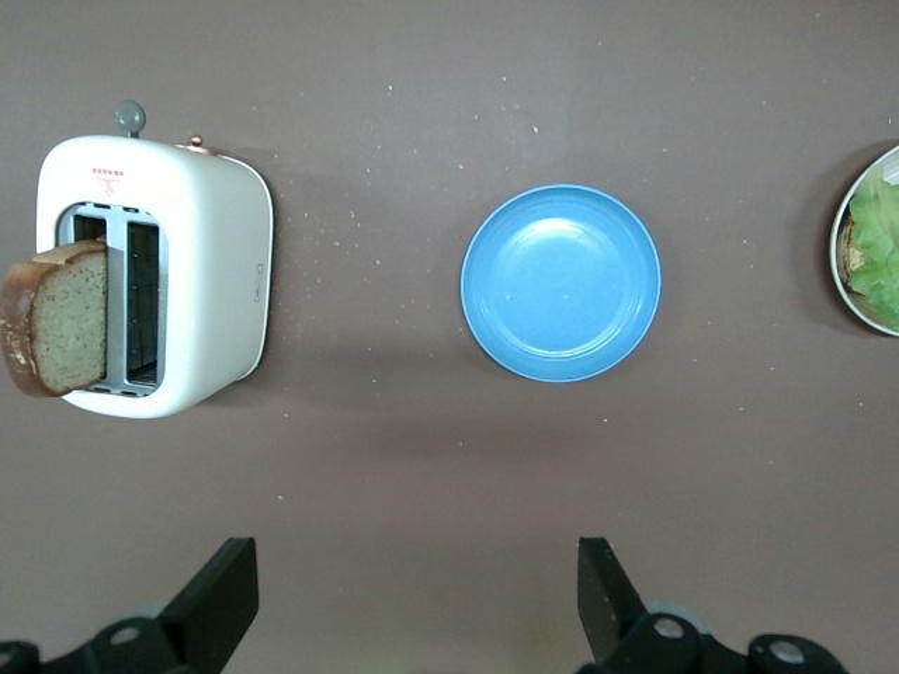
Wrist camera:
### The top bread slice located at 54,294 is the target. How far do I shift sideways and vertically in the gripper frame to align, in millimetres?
left by 265 millimeters; up by 78 millimeters

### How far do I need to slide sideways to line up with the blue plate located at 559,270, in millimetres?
right by 117 millimeters

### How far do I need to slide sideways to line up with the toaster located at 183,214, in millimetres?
left by 195 millimeters

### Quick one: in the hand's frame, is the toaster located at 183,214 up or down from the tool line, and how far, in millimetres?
up by 138 millimeters

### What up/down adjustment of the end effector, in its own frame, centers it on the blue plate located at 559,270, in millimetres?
up by 102 millimeters

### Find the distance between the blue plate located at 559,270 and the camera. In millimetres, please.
557 millimeters

